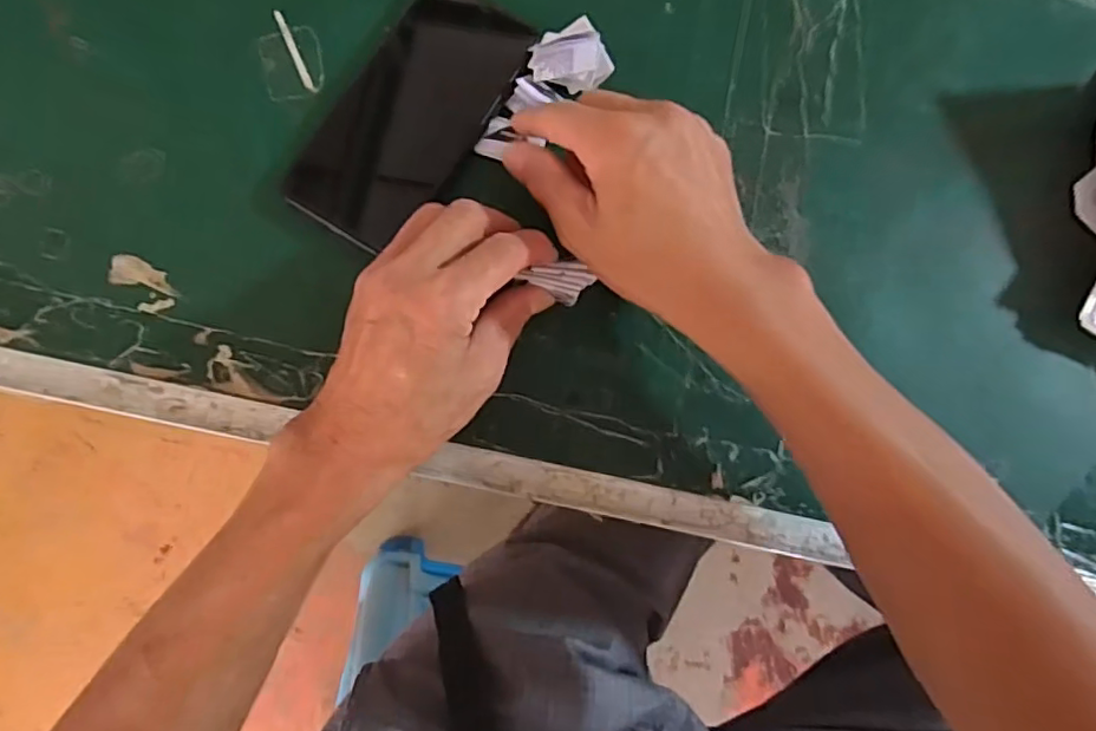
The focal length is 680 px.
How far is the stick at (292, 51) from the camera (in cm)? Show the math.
Edges: (276, 9), (312, 94)
Physical size: about 5.2 cm
Size in the image = sqrt((312 - 276)^2 + (94 - 9)^2) = 92 px
Depth = focal length * physical size / size in the image = 680 * 5.2 / 92 = 38.4 cm
